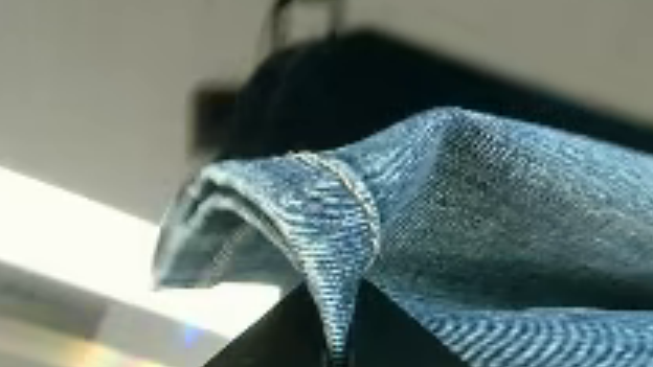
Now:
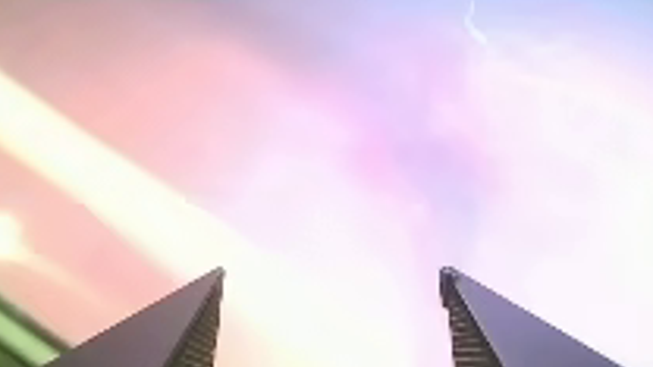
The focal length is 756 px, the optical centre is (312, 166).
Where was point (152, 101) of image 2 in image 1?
out of view
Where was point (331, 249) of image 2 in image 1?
out of view
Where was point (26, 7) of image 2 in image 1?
out of view
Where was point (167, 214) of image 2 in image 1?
out of view
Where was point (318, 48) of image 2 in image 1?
out of view
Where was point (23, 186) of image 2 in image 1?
out of view
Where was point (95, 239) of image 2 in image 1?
out of view
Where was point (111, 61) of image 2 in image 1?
out of view
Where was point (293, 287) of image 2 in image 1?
out of view
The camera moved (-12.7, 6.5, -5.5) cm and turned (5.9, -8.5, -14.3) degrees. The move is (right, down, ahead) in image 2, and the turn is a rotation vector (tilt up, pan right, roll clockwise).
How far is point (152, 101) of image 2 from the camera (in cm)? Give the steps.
Match in image 1: out of view, so can't triangulate
Depth ≈ 36.1 cm
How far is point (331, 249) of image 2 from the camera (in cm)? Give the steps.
Match in image 1: out of view, so can't triangulate
Depth ≈ 34.9 cm
